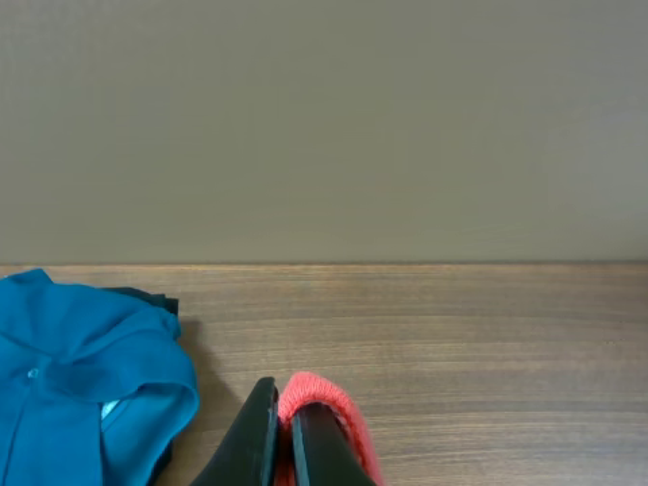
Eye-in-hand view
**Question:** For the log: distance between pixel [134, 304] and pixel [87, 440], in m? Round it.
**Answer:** Around 0.14 metres.

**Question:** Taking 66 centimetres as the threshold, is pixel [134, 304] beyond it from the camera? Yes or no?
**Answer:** No

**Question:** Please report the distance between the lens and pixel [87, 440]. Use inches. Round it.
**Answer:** Roughly 13 inches.

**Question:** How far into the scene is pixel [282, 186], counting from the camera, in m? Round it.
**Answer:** Around 0.55 metres.

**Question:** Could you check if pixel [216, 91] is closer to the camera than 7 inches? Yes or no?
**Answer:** No

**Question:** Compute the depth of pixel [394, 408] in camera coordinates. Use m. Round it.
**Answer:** That's 0.50 metres.

